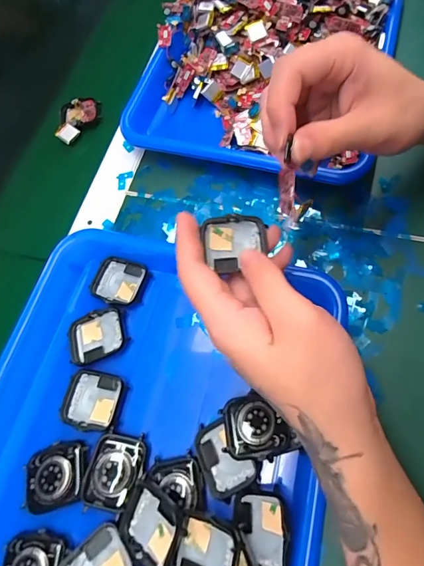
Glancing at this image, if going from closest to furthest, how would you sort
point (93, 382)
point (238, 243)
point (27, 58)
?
point (238, 243) → point (93, 382) → point (27, 58)

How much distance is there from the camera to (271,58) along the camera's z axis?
0.325 meters

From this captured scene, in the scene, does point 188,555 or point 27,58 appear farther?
point 27,58

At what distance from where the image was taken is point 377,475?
191 millimetres

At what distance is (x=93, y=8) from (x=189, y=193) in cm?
106.6

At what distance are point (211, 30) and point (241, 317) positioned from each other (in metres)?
0.311

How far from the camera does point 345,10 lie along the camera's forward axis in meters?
0.310

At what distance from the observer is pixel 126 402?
32.4 cm

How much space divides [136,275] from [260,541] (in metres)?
0.206

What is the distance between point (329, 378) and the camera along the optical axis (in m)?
0.191

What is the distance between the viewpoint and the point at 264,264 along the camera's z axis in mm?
222

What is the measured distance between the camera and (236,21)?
340 millimetres

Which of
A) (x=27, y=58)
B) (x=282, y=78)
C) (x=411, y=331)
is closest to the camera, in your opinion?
(x=282, y=78)

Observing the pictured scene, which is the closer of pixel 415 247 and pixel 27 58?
pixel 415 247

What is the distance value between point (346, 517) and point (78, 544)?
0.190 meters

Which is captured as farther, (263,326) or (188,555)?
(188,555)

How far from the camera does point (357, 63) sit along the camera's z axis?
0.616ft

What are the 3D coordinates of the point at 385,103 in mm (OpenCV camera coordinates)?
(102, -105, 196)

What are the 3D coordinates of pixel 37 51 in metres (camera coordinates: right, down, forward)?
(-0.501, -0.674, 1.060)

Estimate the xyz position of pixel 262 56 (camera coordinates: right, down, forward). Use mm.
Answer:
(49, -220, 330)

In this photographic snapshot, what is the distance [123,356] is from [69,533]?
111mm

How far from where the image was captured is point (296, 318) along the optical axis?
0.197m

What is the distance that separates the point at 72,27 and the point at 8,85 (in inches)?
10.20
